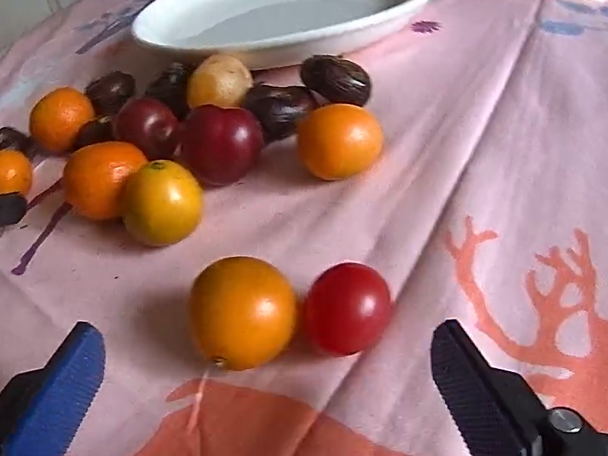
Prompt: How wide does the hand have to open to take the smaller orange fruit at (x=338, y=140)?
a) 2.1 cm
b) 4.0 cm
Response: b

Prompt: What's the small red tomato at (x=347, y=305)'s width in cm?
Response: 2.7 cm.

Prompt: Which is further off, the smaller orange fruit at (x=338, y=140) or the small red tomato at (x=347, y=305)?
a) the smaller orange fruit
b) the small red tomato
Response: a

